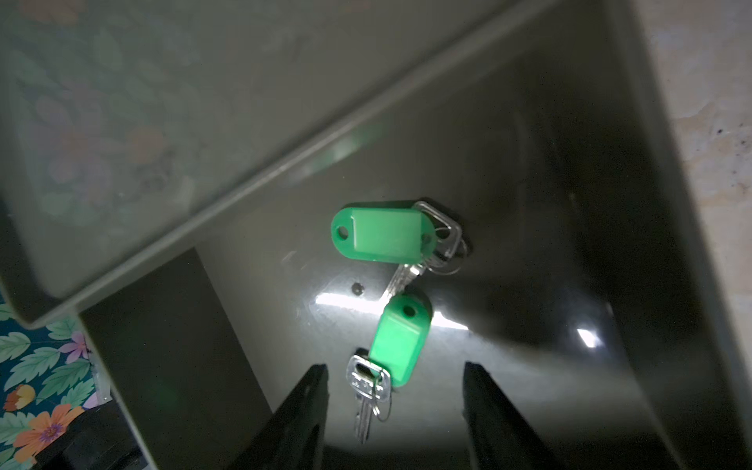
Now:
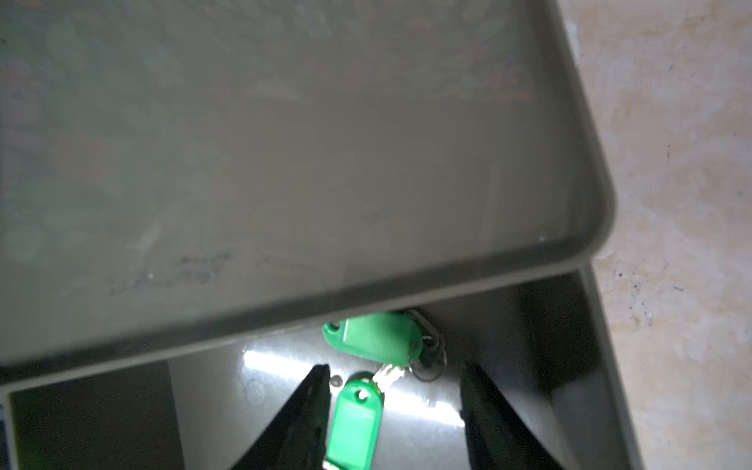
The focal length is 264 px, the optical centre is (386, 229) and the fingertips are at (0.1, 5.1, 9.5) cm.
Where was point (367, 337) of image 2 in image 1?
[376, 238]
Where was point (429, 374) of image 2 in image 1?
[447, 268]
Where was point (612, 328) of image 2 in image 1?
[704, 202]
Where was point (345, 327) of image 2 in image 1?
[354, 233]
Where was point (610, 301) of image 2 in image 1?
[702, 169]
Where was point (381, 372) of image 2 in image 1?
[400, 273]
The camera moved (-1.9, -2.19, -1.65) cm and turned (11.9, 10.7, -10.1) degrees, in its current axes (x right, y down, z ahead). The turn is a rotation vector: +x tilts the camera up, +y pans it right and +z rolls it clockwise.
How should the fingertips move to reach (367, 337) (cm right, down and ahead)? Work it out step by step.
In image 1: (376, 238)
Lens distortion: small
With the camera's turn undone = (376, 238) rotated by (-11.9, -10.7, 10.1) degrees = (318, 288)
Disparity in x = 318 − 367 = -49 px
Pixels from centre = 318 − 386 = -68 px
Depth = (focal length × move right − pixels from centre × move ahead) / disparity = (264 × (-1.9) − (-68) × (-1.65)) / (-49) = (-501.6 − 112.2) / (-49) = -613.8 / (-49) = 12.5 cm
Right of the camera ≈ -0.9 cm
Down from the camera ≈ 4.8 cm
From the fingertips = (right, down, depth) − fingertips = (-0.9, 4.8, 12.5) − (0.1, 5.1, 9.5) = (-1.0, -0.3, 3.0) cm
Between the fingers? no
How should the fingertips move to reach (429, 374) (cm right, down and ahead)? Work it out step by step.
In image 1: (447, 268)
Lens distortion: small
With the camera's turn undone = (447, 268) rotated by (-11.9, -10.7, 10.1) degrees = (386, 331)
Disparity in x = 386 − 429 = -43 px
Pixels from centre = 386 − 386 = 0 px
Depth = (focal length × move right − pixels from centre × move ahead) / disparity = (264 × (-1.9) − 0 × (-1.65)) / (-43) = (-501.6 − 0) / (-43) = -501.6 / (-43) = 11.7 cm
Right of the camera ≈ 1.9 cm
Down from the camera ≈ 6.0 cm
From the fingertips = (right, down, depth) − fingertips = (1.9, 6.0, 11.7) − (0.1, 5.1, 9.5) = (1.8, 0.9, 2.2) cm
Between the fingers? no
